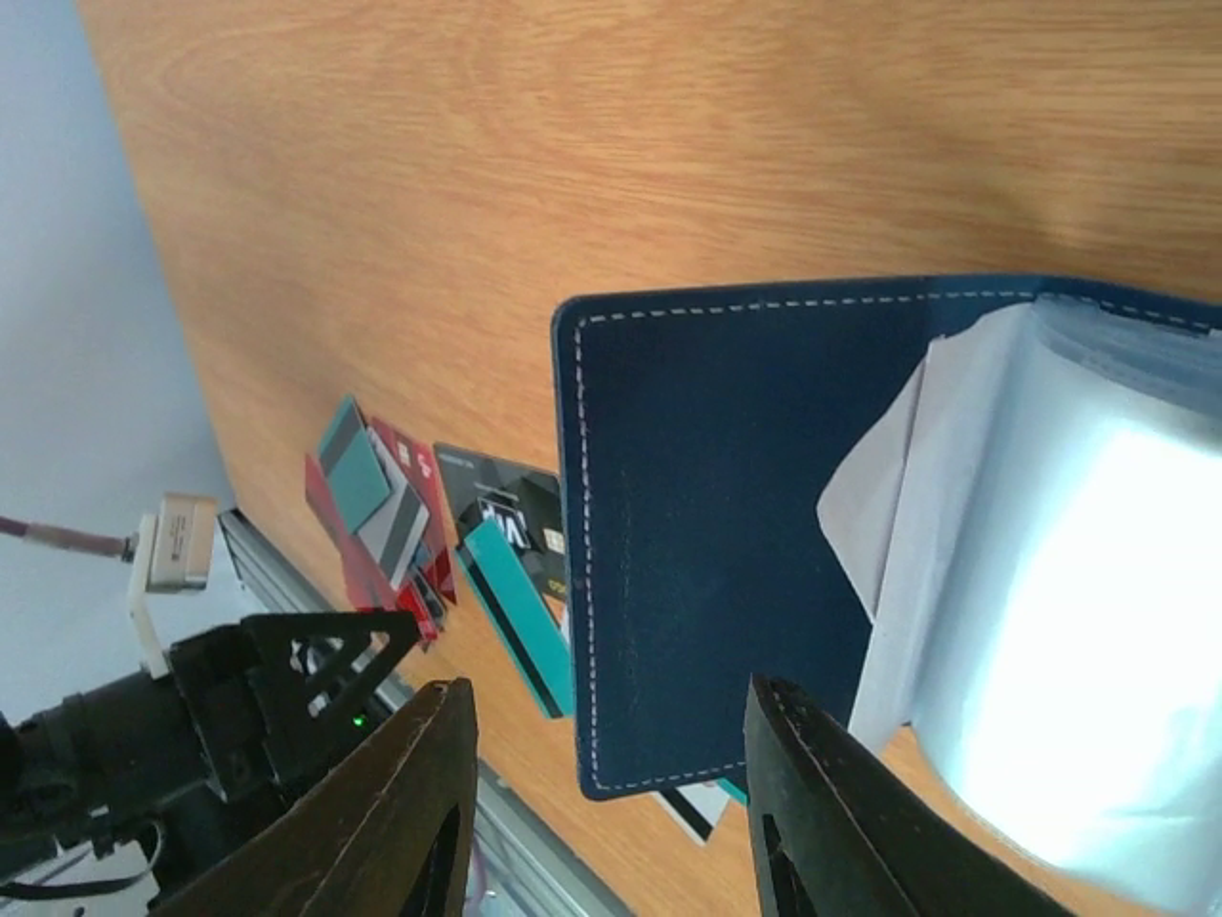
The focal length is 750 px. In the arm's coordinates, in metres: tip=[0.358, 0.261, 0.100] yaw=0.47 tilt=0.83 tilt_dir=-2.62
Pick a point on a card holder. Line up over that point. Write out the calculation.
Card holder: pixel (715, 405)
Going straight down, the gripper lands at: (853, 547)
Error right in the picture ≈ -0.017 m
Error up in the picture ≈ 0.026 m
Picture right, in the arm's axes = (cos(yaw), sin(yaw)) = (cos(0.47), sin(0.47)) = (0.892, 0.453)
Picture up, in the arm's axes = (-sin(yaw), cos(yaw)) = (-0.453, 0.892)
Move = error right × picture right + error up × picture up = -0.017 × (0.892, 0.453) + 0.026 × (-0.453, 0.892) = (-0.027, 0.015) m
New position = tip + move = (0.358, 0.261) + (-0.027, 0.015) = (0.331, 0.276) m
Length of the move = √((-0.027)² + 0.015²) = 0.031 m
Lined up before moving (within 0.02 m)? 0.031 ≥ 0.02, so no
